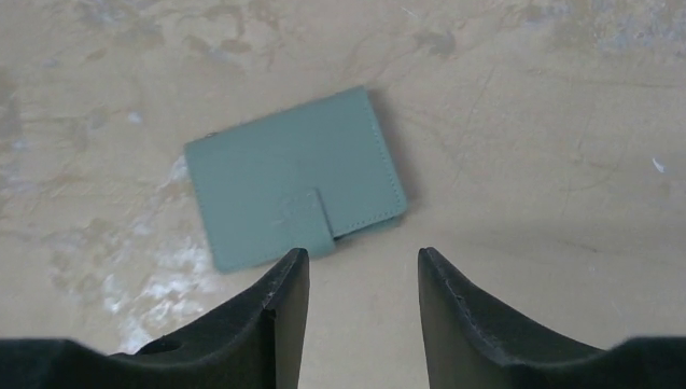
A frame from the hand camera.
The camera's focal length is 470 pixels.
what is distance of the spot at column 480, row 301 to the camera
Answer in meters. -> roughly 0.096 m
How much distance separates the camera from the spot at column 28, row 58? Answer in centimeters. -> roughly 30.3 cm
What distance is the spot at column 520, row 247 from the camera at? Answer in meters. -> roughly 0.242 m
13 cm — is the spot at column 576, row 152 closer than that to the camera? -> no
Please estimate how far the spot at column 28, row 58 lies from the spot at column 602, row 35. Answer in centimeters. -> roughly 34.4 cm
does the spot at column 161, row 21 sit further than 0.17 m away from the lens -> yes
